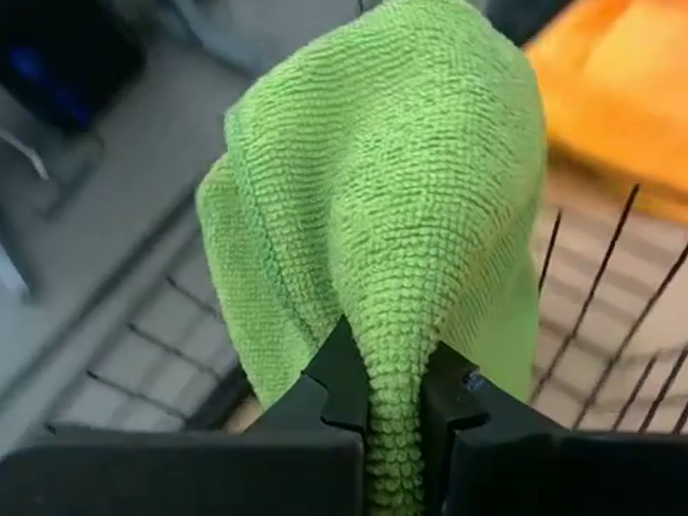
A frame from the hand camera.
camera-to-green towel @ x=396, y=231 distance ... 9 cm.
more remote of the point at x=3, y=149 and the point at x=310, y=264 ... The point at x=3, y=149.
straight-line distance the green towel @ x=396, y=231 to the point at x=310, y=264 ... 3 cm.
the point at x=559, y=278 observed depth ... 29 cm.
